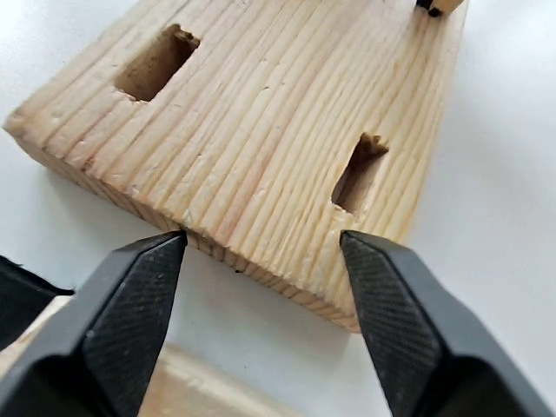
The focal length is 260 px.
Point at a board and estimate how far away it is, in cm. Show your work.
Position in the image: (265, 128)
Opposite edges: (125, 16), (425, 176)
Apparent span = sqrt((425 - 125)^2 + (176 - 16)^2) = 340 px
Physical span ≈ 14.7 cm
Distance = focal length * physical span / apparent span = 260 * 14.7 / 340 = 11.2 cm
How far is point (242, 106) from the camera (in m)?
0.109
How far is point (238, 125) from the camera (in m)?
0.105
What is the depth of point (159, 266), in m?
0.077
